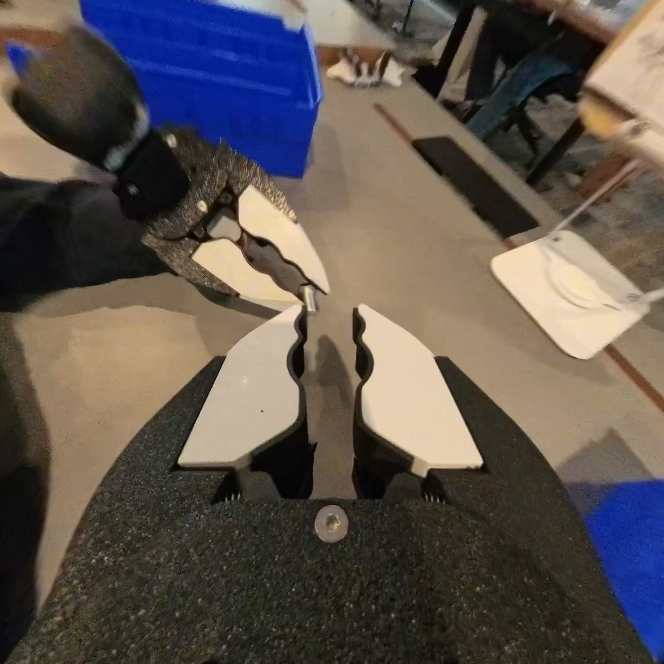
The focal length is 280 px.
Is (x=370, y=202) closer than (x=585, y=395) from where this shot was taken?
No

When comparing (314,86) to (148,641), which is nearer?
(148,641)

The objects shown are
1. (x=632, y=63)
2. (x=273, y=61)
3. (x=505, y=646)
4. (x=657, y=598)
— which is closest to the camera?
(x=505, y=646)

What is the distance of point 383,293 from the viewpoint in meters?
0.325

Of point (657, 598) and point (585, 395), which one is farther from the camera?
point (585, 395)

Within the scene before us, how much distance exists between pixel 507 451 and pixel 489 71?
2611 millimetres

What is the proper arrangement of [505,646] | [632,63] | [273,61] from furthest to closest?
[273,61], [632,63], [505,646]

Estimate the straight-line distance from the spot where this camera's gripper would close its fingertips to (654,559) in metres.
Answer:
0.247

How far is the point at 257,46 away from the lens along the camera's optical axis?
40.0cm

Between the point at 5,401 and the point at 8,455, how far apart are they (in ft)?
0.133

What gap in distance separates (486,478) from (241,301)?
0.262m

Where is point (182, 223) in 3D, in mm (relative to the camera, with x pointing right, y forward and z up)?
(-99, 184, 72)

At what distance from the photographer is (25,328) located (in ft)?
0.750

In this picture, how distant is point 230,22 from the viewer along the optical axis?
0.378m

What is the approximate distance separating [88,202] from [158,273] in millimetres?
74

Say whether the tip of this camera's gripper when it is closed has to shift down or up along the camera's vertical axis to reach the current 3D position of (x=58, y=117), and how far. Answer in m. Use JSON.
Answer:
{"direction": "up", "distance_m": 0.067}

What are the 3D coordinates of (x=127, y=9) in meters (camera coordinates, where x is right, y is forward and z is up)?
(-0.259, 0.352, 0.407)

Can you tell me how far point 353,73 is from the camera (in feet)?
1.810

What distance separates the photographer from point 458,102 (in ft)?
7.724

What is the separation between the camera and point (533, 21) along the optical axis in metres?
1.236

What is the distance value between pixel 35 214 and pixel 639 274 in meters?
2.548

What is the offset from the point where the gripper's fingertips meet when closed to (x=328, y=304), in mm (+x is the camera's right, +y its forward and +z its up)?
(-3, 159, 19)

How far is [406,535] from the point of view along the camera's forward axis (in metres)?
0.047

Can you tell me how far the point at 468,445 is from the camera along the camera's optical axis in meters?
0.065

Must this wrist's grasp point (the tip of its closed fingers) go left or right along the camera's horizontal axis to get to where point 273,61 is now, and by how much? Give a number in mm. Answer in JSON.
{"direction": "left", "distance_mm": 88}

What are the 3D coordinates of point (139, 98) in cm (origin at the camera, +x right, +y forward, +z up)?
(-8.7, 12.6, 10.5)

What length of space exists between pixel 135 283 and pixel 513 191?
59.3 centimetres
